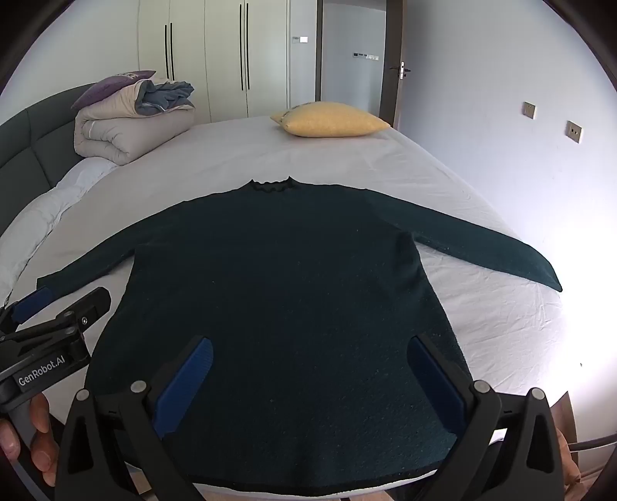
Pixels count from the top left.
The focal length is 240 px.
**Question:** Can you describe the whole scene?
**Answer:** A bedroom is seen from the edge of a bed with a pale sheet, where a dark long-sleeved top lies with its sleeves stretched out. Folded bedding and a yellow pillow sit further back on the bed, with white wardrobes and an open door behind them. Black gripper parts with blue pads appear in the foreground, and a person's fingers are visible at the lower left.

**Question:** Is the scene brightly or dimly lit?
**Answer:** Brightly lit

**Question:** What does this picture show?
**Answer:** A dark green long-sleeved top is spread out flat on a bed, with black and blue gripper parts in the foreground.

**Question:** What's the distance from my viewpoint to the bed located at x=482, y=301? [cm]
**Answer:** around 28.6 centimetres

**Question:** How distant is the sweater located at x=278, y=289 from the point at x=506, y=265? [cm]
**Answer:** around 42.3 centimetres

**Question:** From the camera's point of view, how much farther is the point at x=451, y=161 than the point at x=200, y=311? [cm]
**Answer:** around 156.2 centimetres

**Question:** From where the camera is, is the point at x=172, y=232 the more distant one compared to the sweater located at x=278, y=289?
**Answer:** yep

